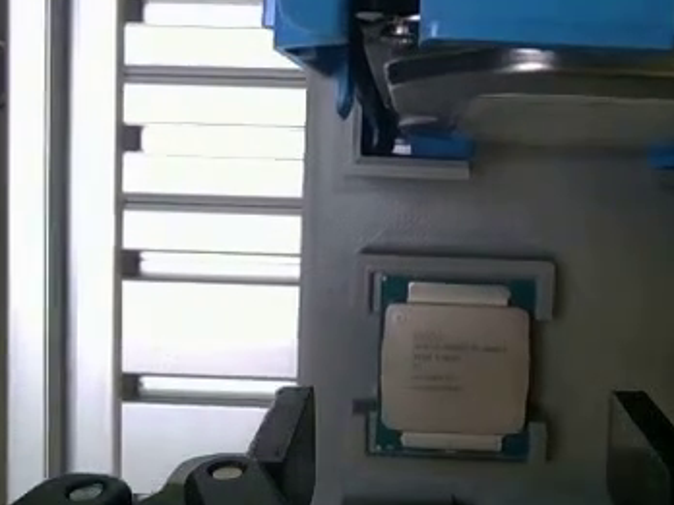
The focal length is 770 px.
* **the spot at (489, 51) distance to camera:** 0.082 m
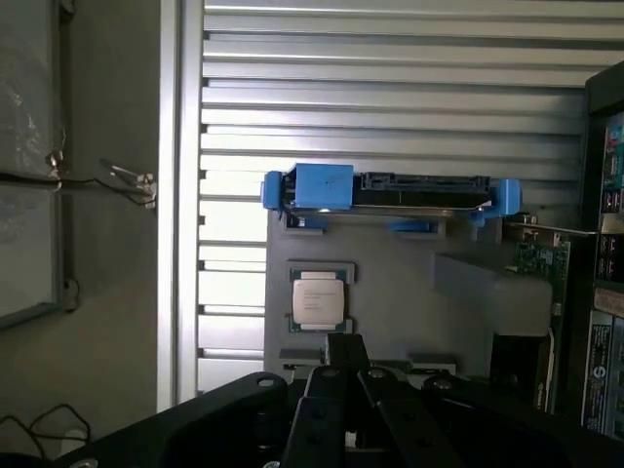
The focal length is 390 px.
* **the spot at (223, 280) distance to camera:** 0.342 m
